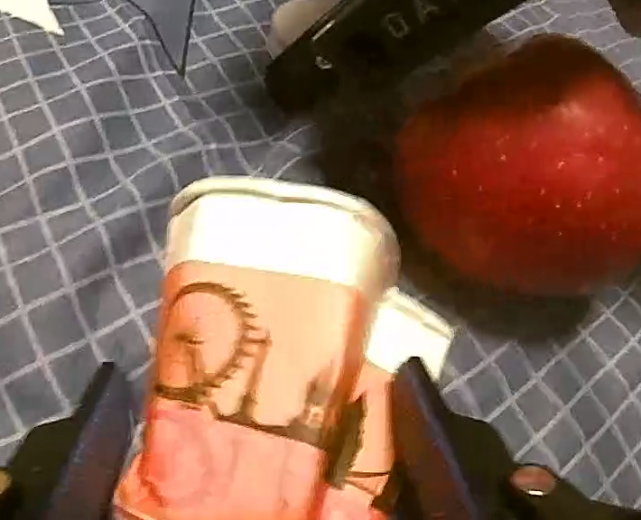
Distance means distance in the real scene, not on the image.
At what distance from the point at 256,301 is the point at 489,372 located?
7.1 cm

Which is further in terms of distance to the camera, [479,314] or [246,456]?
[479,314]

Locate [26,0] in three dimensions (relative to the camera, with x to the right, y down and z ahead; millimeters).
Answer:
(-104, -94, 165)

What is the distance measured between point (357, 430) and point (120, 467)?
48 mm

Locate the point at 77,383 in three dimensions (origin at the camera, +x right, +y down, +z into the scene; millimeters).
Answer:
(-52, 27, 111)

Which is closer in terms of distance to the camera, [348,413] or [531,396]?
[348,413]

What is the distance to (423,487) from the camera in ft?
0.30

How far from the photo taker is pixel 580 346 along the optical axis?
0.493ft

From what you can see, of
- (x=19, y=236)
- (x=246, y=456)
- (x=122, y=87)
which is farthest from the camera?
(x=122, y=87)

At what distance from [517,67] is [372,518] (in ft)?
0.33

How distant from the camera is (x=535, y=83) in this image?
0.368 ft

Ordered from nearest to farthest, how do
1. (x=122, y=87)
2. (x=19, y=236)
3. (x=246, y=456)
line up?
(x=246, y=456) → (x=19, y=236) → (x=122, y=87)

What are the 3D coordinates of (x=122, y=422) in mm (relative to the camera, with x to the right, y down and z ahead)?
(-40, 33, 105)

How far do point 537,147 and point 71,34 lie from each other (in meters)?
0.15

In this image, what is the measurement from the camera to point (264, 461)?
0.308 feet

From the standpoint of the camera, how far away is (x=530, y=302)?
0.503ft

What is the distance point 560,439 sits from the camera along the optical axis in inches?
5.28

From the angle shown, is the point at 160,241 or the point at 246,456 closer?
the point at 246,456

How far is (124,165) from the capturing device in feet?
0.46

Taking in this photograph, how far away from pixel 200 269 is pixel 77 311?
3.7 cm

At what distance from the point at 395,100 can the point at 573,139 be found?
8.0 cm

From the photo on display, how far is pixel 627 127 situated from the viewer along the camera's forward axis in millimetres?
111

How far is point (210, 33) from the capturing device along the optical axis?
17.9 centimetres
